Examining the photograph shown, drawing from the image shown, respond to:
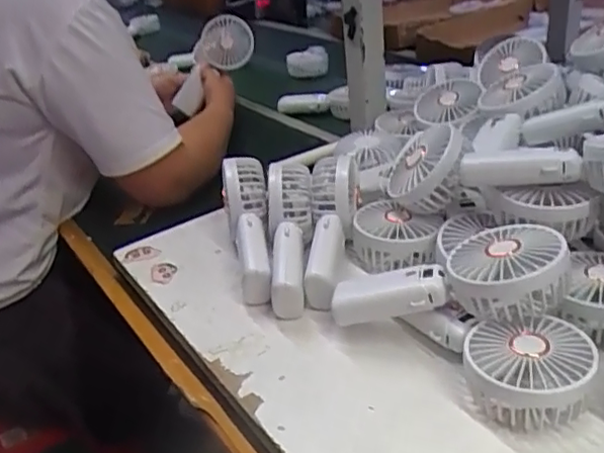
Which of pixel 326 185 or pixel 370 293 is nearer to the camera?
pixel 370 293

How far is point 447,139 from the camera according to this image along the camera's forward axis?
1.877ft

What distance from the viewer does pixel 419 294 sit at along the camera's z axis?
0.473m

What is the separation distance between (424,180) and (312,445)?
257 mm

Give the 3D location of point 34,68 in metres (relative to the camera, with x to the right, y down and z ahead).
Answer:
(-0.300, -0.178, 0.689)

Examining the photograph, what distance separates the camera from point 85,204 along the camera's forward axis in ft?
2.834

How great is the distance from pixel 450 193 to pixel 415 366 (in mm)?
170

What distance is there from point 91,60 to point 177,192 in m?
0.192

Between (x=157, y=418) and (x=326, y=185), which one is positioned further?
(x=157, y=418)

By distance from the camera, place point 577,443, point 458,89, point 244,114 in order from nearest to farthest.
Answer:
point 577,443 < point 458,89 < point 244,114

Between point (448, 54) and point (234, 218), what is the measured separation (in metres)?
0.783

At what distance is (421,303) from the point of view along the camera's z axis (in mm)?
473

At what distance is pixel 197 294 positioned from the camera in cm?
60.1

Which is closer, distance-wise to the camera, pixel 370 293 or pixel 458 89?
pixel 370 293

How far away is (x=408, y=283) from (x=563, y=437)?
151 millimetres

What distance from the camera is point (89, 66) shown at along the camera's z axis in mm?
701

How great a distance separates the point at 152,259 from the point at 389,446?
35.2 cm

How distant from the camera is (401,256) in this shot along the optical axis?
582 millimetres

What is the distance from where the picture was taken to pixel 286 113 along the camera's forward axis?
1.136m

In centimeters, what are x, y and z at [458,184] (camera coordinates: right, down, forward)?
(14.5, -3.9, 57.0)

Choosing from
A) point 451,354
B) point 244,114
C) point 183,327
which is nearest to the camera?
point 451,354

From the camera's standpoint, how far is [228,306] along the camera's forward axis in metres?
0.571

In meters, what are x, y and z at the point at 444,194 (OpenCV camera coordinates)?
(0.132, -0.029, 0.569)
